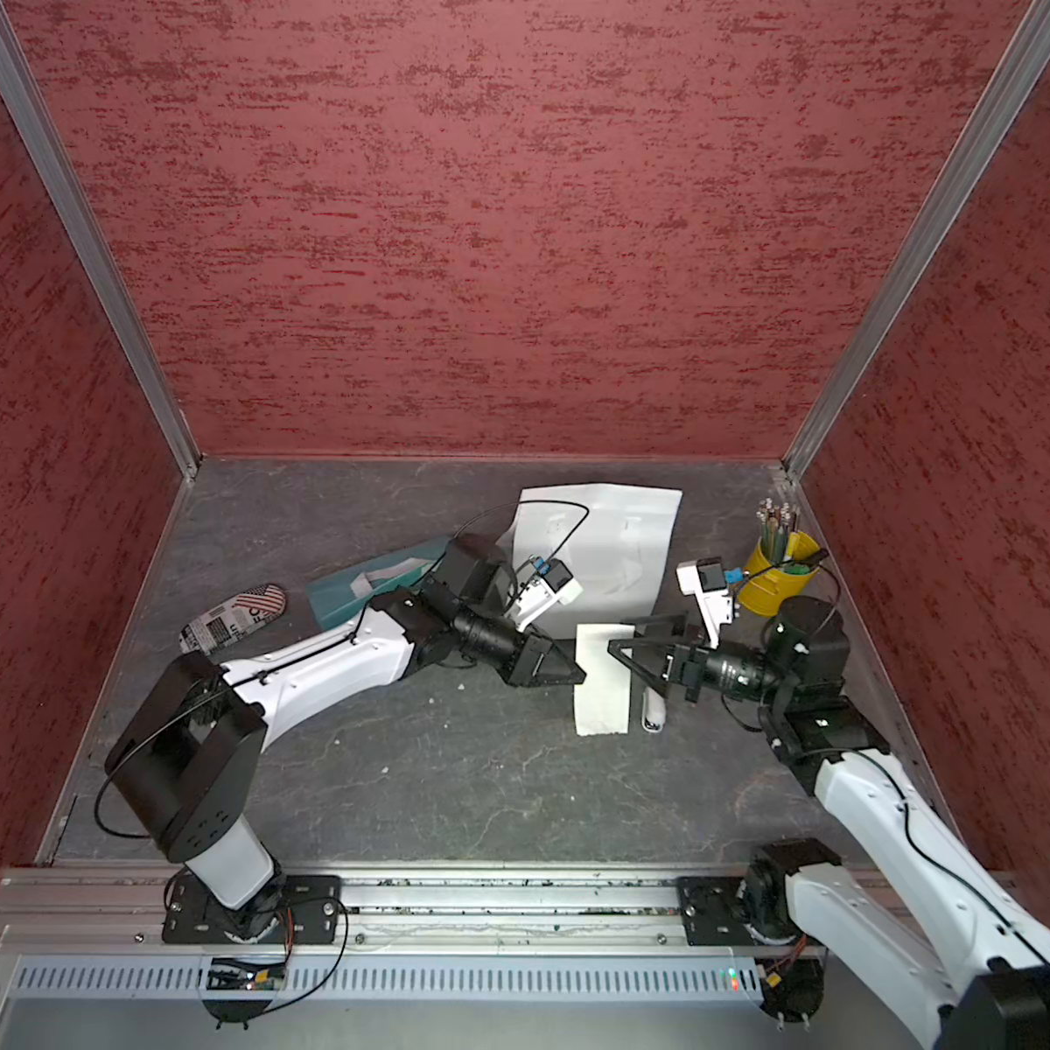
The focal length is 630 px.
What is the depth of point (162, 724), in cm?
44.4
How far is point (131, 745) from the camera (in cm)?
47.4
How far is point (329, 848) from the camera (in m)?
0.801
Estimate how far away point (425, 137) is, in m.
0.812
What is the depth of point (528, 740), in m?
0.891
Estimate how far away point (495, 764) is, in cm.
86.9
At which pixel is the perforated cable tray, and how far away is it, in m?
(29, 979), 0.715 m
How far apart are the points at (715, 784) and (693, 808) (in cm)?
4.9
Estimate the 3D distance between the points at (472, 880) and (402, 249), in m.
0.864
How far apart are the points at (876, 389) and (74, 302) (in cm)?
124.9
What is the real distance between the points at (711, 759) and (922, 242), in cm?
79.4
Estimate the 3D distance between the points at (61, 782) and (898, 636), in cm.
126.0
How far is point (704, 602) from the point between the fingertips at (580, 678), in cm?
17.2
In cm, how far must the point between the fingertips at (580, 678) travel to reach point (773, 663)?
21.1
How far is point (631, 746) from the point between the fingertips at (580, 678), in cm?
21.4
